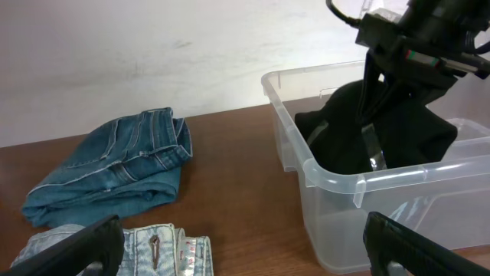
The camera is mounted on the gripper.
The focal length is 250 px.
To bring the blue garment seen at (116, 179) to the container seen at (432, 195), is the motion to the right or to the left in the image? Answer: Right.
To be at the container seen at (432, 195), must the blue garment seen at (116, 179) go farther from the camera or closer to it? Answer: Closer.
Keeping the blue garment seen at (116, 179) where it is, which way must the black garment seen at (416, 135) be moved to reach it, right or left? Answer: Left.
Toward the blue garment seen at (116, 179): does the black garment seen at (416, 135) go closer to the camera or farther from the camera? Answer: Farther.
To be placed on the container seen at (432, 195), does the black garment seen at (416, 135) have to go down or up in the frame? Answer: Down.
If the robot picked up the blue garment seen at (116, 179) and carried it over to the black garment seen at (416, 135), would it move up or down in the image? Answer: Up.
